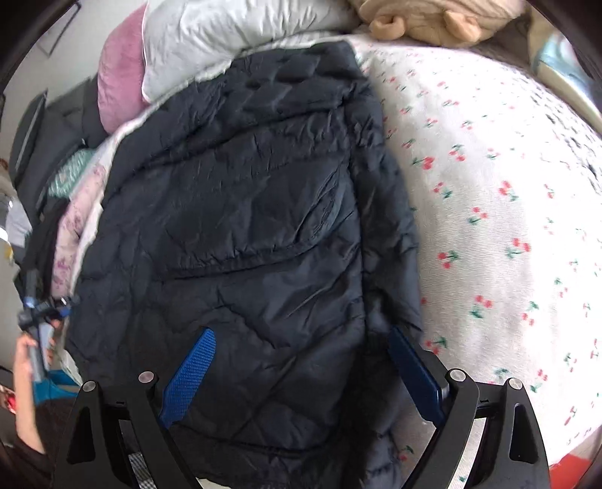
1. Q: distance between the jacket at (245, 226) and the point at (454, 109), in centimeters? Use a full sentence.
distance from the jacket at (245, 226) to the point at (454, 109) is roughly 22.3 cm
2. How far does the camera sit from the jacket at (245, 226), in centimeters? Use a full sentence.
Relative to the camera, the jacket at (245, 226) sits at a depth of 17.4 cm.
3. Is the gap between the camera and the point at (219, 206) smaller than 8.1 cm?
no
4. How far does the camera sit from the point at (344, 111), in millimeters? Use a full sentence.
Seen from the camera, the point at (344, 111) lies at a depth of 198 mm.
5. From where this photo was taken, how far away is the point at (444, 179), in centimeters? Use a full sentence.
From the viewpoint of this photo, the point at (444, 179) is 13.7 cm away.
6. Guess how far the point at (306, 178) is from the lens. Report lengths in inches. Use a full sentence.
The point at (306, 178) is at a depth of 6.8 in.
